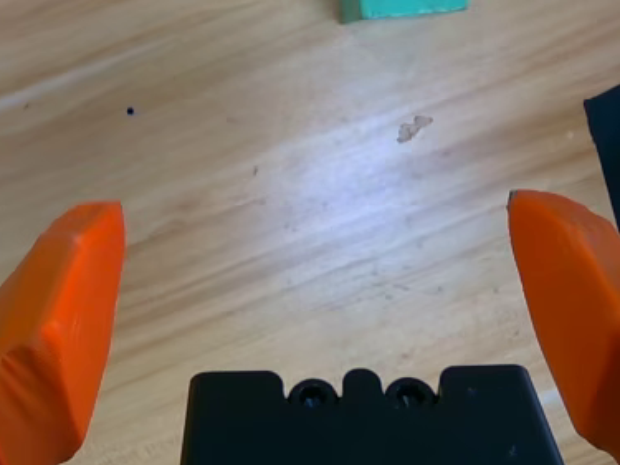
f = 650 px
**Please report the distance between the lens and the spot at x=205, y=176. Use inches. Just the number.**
11

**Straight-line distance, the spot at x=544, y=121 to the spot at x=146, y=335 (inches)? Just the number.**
8

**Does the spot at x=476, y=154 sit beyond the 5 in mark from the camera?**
Yes.

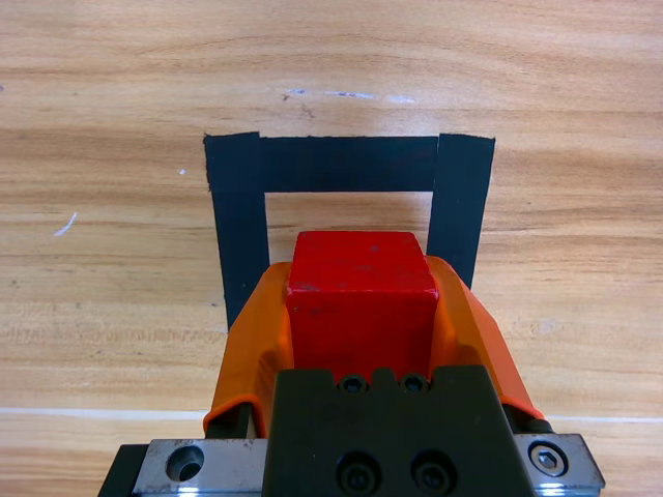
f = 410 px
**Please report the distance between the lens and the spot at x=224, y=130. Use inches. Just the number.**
6

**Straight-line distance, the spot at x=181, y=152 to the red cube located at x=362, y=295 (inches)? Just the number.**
3

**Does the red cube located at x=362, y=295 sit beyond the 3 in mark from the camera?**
Yes.

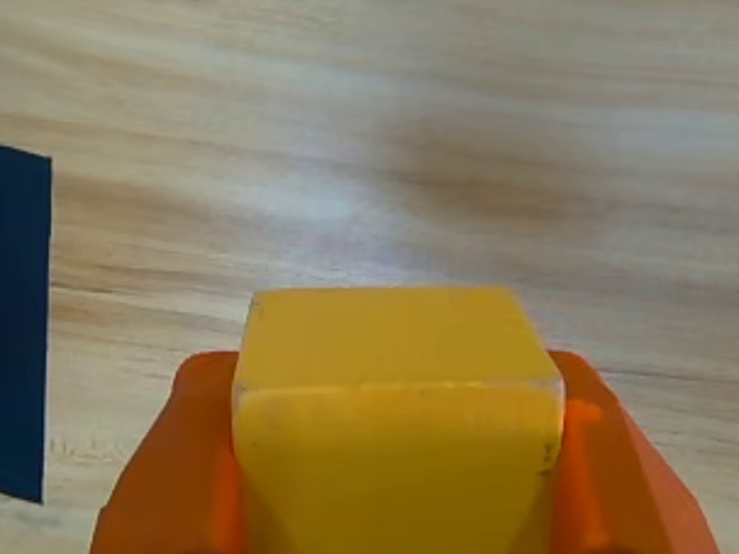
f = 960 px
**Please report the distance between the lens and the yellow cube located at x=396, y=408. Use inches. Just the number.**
4

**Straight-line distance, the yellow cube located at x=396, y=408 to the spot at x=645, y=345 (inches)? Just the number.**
6

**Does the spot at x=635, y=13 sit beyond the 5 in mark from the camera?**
Yes.

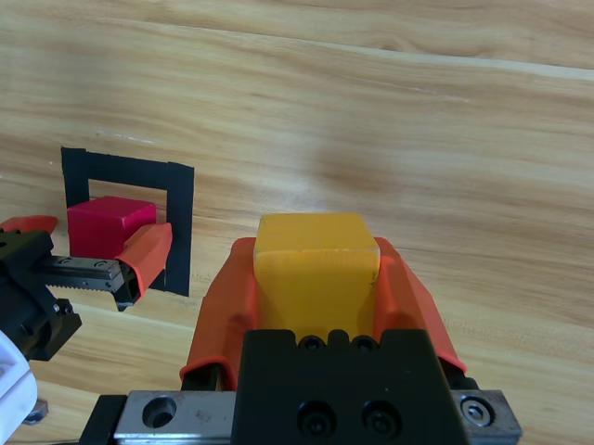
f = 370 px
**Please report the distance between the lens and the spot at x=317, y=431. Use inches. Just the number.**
3

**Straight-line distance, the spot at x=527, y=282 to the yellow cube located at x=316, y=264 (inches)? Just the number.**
8

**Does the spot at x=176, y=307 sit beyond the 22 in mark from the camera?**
No.

